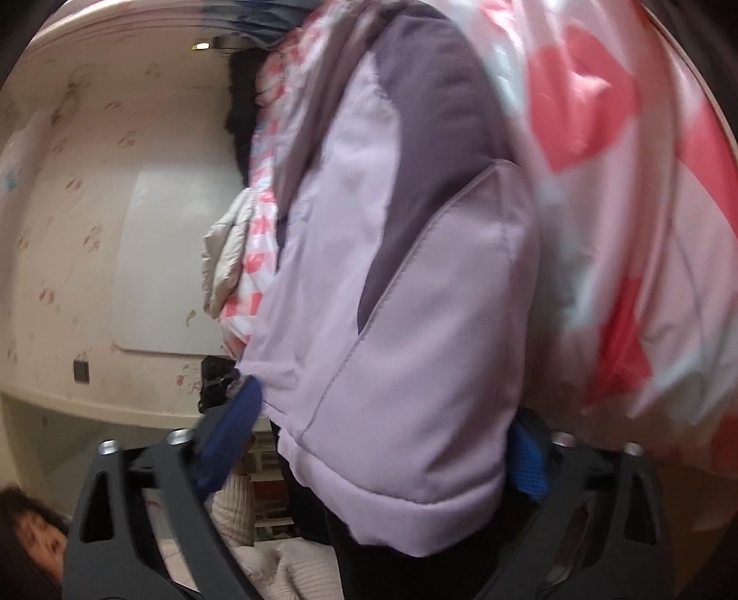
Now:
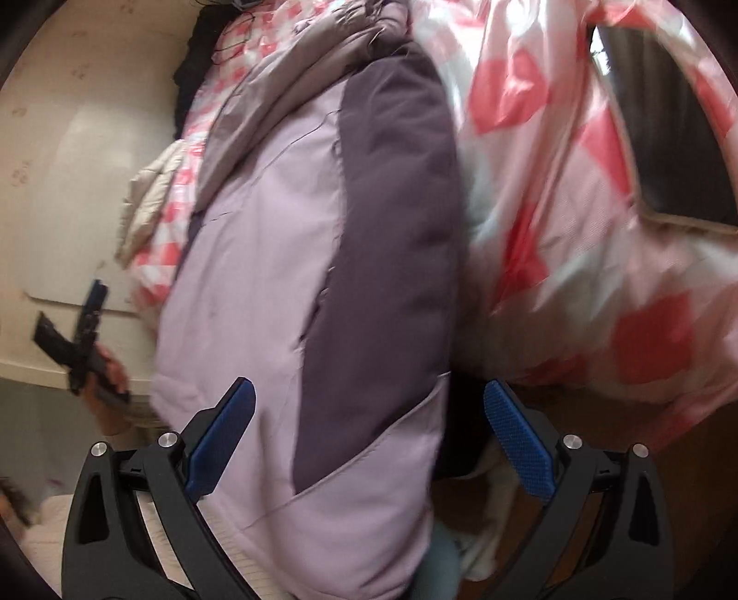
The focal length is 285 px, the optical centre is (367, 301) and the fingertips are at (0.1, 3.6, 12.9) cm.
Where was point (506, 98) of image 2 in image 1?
[577, 108]
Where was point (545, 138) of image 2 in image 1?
[644, 166]
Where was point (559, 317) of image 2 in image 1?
[659, 420]
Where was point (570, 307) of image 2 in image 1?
[673, 412]
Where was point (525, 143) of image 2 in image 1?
[619, 178]
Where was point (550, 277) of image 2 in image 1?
[655, 378]
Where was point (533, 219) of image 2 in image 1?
[638, 301]
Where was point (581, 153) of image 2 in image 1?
[693, 179]
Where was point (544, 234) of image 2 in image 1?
[651, 321]
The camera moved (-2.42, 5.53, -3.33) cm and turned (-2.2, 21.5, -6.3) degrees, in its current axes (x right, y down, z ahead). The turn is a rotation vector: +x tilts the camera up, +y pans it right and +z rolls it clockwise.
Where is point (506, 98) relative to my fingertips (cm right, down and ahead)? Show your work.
Same point in image 1: (577, 108)
Lens distortion: too large to triangulate
Depth by eye ≈ 13.7 cm
Right of the camera ≈ 9.3 cm
Down from the camera ≈ -13.6 cm
From the fingertips = (right, down, depth) - fingertips = (9.3, -13.6, 13.7) - (0.1, 3.6, 12.9) = (9.2, -17.2, 0.8) cm
Between the fingers? no
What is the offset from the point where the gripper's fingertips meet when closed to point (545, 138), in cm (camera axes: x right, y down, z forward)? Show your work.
Same point in image 1: (644, 166)
Lens distortion: too large to triangulate
Depth by eye ≈ 12.4 cm
Right of the camera ≈ 10.6 cm
Down from the camera ≈ -9.7 cm
From the fingertips = (right, down, depth) - fingertips = (10.6, -9.7, 12.4) - (0.1, 3.6, 12.9) = (10.5, -13.3, -0.5) cm
Between the fingers? no
